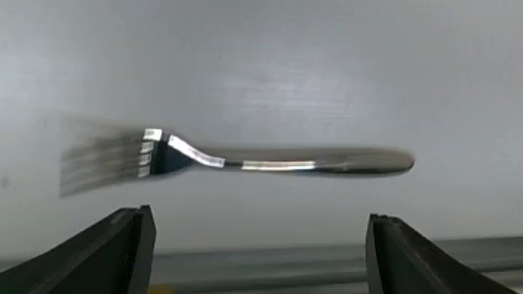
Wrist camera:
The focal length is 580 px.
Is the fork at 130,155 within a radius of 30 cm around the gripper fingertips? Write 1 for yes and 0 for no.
1

